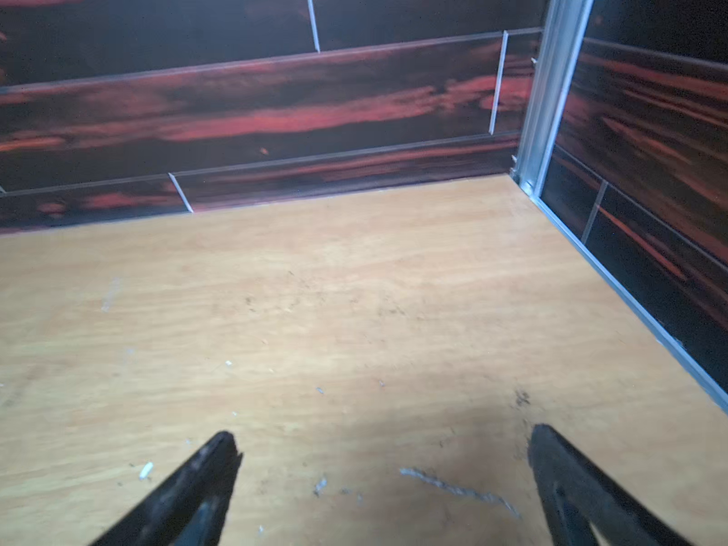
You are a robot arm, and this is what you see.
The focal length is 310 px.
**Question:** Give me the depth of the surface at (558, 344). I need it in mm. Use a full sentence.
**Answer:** The distance from the camera to the surface at (558, 344) comes out to 226 millimetres.

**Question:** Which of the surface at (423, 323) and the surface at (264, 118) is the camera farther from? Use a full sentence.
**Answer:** When the surface at (423, 323) and the surface at (264, 118) are compared by camera distance, the farther is the surface at (264, 118).

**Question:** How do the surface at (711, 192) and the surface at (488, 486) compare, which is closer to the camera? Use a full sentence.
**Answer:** Of the surface at (488, 486) and the surface at (711, 192), the one nearer the lens is the surface at (488, 486).

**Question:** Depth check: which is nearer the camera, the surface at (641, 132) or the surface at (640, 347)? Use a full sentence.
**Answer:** Comparing the surface at (641, 132) and the surface at (640, 347), the smaller distance from the camera belongs to the surface at (640, 347).

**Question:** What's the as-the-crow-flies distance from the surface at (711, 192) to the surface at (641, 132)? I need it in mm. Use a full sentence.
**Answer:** From the surface at (711, 192) to the surface at (641, 132) it is 87 millimetres.

